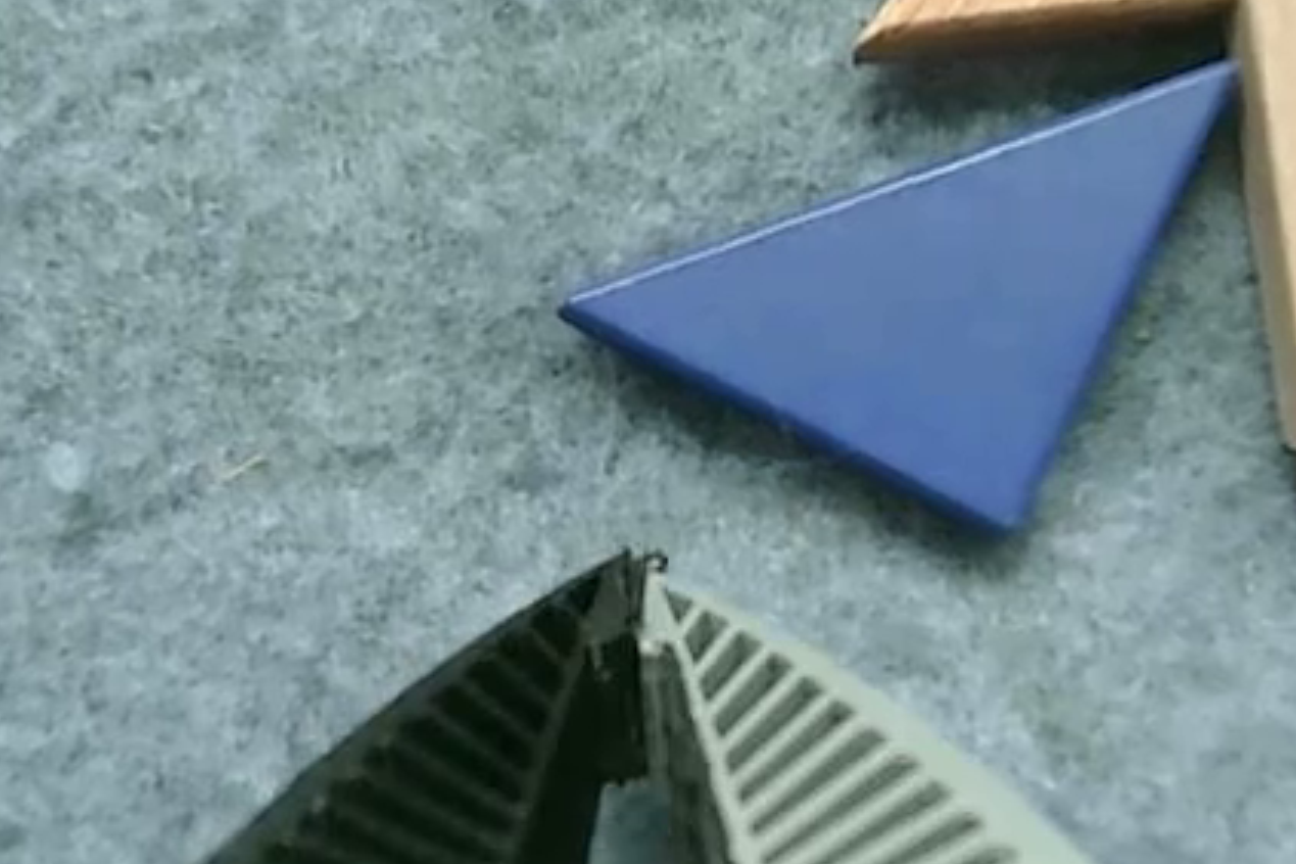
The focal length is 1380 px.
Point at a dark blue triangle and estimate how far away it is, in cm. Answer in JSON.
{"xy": [917, 317], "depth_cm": 12.5}
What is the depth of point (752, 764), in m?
0.098
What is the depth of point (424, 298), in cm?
13.9
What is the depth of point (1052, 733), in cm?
12.7
